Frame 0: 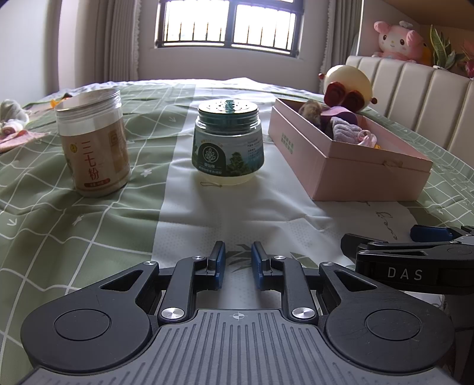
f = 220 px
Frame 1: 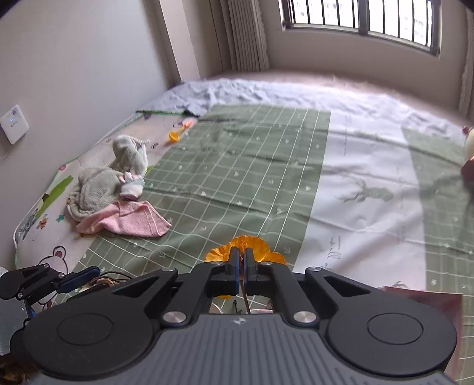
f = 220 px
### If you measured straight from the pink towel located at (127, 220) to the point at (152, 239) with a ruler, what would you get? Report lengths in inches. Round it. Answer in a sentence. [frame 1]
The Euclidean distance from the pink towel located at (127, 220) to the point at (152, 239) measures 4 inches.

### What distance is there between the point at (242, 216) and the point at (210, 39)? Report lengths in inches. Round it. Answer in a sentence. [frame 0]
Between the point at (242, 216) and the point at (210, 39), the distance is 86 inches.

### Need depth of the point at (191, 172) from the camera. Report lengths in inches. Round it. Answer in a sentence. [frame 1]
The depth of the point at (191, 172) is 26 inches.

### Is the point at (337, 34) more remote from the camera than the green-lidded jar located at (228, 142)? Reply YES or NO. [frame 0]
YES.

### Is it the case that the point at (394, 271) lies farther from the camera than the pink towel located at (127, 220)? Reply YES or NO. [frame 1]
NO.

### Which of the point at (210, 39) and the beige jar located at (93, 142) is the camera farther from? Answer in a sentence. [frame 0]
Comparing the point at (210, 39) with the beige jar located at (93, 142), the object at greater depth is the point at (210, 39).

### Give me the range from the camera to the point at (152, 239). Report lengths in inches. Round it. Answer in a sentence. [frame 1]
The range from the camera to the point at (152, 239) is 20 inches.

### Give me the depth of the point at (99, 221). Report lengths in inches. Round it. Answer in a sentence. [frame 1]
The camera depth at the point at (99, 221) is 21 inches.

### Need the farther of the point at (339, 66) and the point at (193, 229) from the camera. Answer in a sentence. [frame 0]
Out of the point at (339, 66) and the point at (193, 229), the one further from the camera is the point at (339, 66).

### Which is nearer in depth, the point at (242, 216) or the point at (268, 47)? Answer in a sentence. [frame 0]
In the depth comparison of the point at (242, 216) and the point at (268, 47), the closer one is the point at (242, 216).

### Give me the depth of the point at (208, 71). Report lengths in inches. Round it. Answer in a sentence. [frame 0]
The photo places the point at (208, 71) at a depth of 73 inches.

